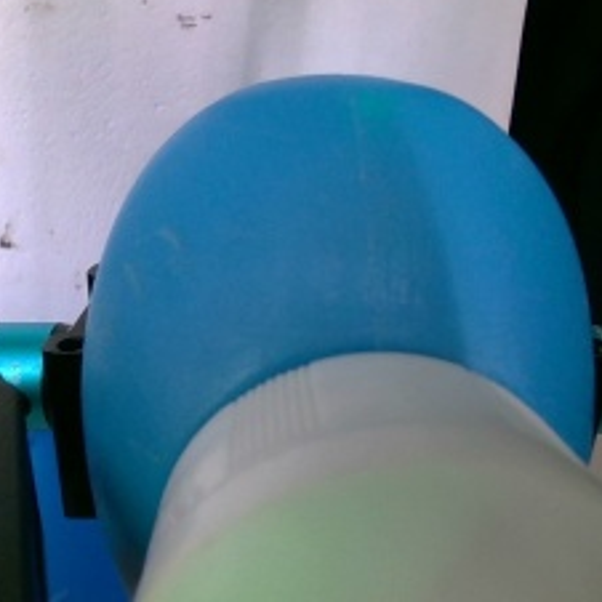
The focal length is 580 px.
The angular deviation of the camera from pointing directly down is 20 degrees.
